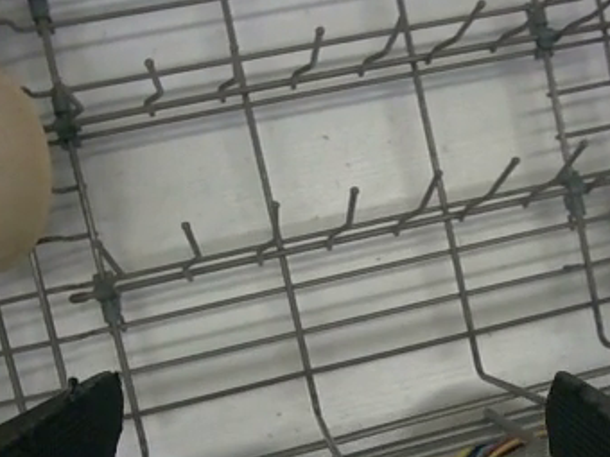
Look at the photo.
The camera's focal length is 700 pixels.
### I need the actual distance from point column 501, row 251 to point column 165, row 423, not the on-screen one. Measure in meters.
about 0.25 meters

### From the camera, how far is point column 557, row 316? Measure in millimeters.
about 479 millimeters

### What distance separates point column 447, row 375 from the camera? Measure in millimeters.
about 470 millimeters

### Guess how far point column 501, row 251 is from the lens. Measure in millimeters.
about 475 millimeters

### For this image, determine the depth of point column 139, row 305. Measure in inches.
about 18 inches

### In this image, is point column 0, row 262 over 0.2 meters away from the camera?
yes

